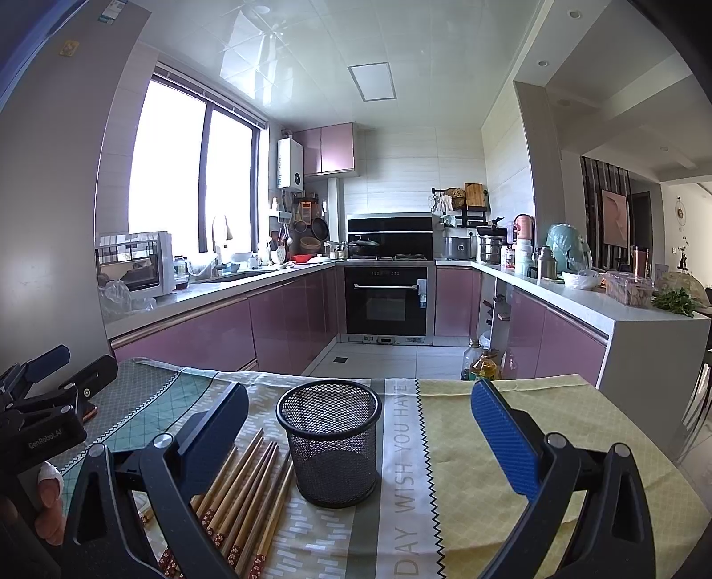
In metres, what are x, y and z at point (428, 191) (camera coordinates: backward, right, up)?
(-2.691, 0.762, 1.258)

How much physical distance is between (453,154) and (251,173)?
212.2 cm

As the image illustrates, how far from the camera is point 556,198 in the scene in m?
1.37

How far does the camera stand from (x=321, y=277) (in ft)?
7.39

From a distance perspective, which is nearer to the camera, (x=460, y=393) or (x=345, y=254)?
(x=460, y=393)

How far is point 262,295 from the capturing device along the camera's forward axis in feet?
4.42

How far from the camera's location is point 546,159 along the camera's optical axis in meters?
1.32

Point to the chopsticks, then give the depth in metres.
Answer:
(242,495), 0.204 metres

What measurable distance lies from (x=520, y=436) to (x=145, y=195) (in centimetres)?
179.2

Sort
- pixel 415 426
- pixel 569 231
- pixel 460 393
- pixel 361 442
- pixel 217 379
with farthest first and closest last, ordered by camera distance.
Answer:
pixel 569 231 → pixel 217 379 → pixel 460 393 → pixel 415 426 → pixel 361 442

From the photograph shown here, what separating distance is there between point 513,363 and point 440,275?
1.26m

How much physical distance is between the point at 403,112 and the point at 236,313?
7.980 ft

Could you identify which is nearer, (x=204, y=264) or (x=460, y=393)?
(x=460, y=393)

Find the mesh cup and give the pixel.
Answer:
(330,445)

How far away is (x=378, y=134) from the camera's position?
2.62 meters

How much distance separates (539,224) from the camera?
1.45m

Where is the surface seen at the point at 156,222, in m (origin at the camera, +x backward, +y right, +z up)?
(-1.248, -1.206, 0.518)

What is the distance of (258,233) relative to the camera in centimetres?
240.7

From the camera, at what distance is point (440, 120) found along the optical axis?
2.25 meters
